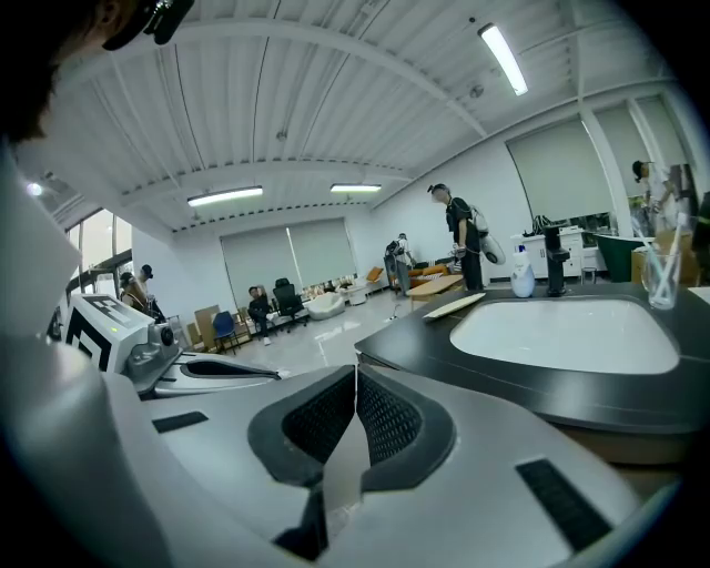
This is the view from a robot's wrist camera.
true distance the point at (x=336, y=227) to the point at (x=241, y=269)	286 cm
range to the point at (x=213, y=198)	193 cm
the point at (x=364, y=279) to the point at (x=429, y=249) dist	200 cm
the point at (x=405, y=172)–the point at (x=213, y=198) distance	389 cm
the point at (x=429, y=249) camera distance	395 cm
more remote of the point at (x=233, y=164) and the point at (x=405, y=172)	the point at (x=405, y=172)
the point at (x=241, y=269) depth (from camera)	363 cm
the point at (x=336, y=227) distance to camera	487 cm
